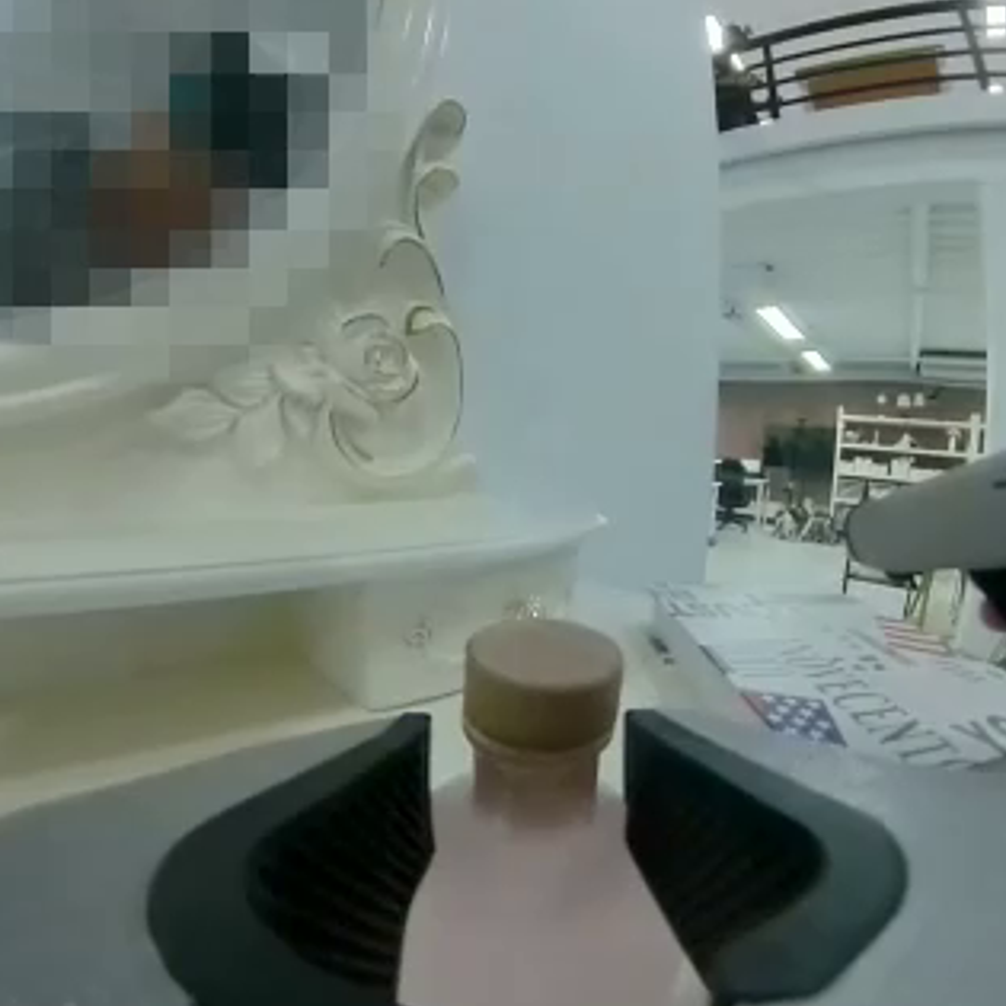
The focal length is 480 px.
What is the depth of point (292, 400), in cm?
28.9
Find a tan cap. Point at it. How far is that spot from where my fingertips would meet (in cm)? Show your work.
Where the fingertips would meet: pixel (561, 705), depth ≈ 11.0 cm
Tan cap: pixel (538, 681), depth ≈ 9.7 cm
Forward = object depth − fingertip depth = 9.7 − 11.0 = -1.3 cm
Right of the fingertips ≈ -0.6 cm
Down from the fingertips ≈ -1.1 cm
Total distance = √(forward² + right² + down²) = √((-1.3)² + (-0.6)² + (-1.1)²) = 1.8 cm
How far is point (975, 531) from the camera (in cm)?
11.0
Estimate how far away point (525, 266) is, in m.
0.446
